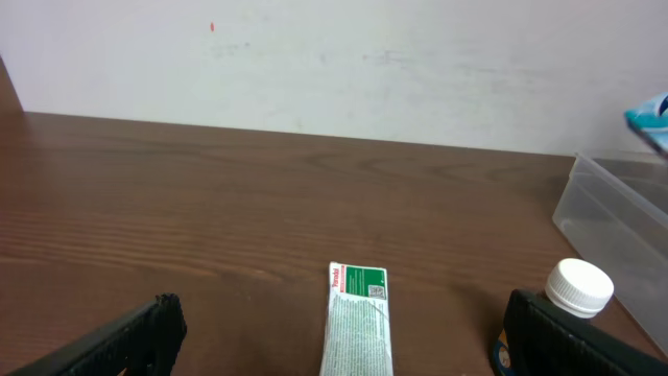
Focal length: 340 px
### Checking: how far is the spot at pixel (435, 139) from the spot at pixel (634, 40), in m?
Roughly 0.324 m

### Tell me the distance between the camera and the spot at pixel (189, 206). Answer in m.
Roughly 0.411 m

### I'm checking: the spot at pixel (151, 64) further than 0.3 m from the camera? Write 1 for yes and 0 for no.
1

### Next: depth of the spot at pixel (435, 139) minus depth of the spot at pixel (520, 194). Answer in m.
Roughly 0.116 m

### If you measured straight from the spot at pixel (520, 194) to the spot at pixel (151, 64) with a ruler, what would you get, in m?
Roughly 0.628 m

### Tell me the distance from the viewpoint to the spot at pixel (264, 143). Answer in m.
Roughly 0.577 m

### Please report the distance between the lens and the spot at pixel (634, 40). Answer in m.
Roughly 0.513 m

